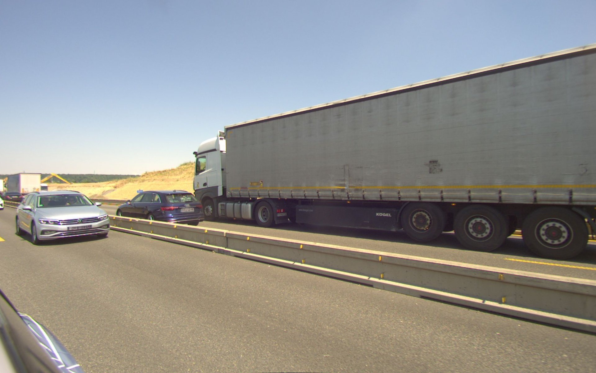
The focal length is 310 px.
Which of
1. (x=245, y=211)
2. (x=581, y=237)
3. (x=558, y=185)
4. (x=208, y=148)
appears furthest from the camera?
(x=208, y=148)

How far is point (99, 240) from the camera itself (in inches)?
360

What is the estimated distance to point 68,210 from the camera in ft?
33.0

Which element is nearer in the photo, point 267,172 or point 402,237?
point 402,237

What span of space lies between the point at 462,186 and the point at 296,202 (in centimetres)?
527

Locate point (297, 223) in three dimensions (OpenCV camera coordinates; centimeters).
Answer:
(13, 130, 1079)

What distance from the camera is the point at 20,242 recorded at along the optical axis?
9043 millimetres

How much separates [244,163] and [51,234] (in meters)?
6.80

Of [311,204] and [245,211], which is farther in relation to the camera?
[245,211]

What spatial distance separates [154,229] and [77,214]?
2977 millimetres

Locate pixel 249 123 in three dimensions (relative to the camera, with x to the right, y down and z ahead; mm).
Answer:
(-1671, -2297, 11877)

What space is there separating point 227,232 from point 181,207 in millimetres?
1711

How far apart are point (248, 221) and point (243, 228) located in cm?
83

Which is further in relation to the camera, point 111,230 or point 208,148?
point 208,148

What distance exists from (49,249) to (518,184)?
11.1 meters

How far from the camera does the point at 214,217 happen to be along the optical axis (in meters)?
10.6

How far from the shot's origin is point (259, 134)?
11545mm

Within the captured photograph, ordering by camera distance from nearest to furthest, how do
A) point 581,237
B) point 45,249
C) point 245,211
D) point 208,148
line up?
1. point 581,237
2. point 45,249
3. point 245,211
4. point 208,148

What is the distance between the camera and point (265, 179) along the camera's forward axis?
11.4 meters

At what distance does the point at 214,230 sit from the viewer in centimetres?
1108

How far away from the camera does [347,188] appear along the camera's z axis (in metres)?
9.07

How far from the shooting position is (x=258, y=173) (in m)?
11.6

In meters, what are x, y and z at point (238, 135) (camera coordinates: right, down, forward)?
(-2.14, -1.91, 12.10)
